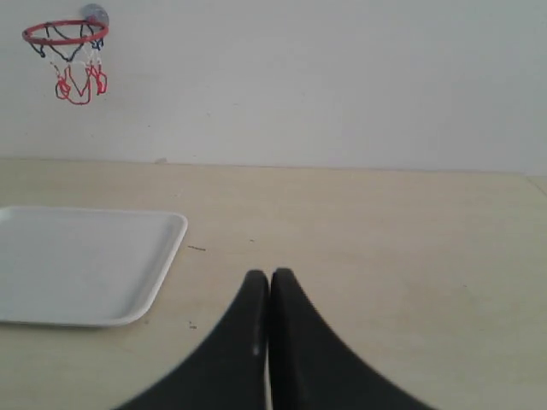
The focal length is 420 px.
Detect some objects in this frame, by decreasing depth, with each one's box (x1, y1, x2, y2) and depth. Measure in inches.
red basketball hoop: [22, 19, 109, 105]; 20.5 in
white tray: [0, 207, 187, 326]; 18.1 in

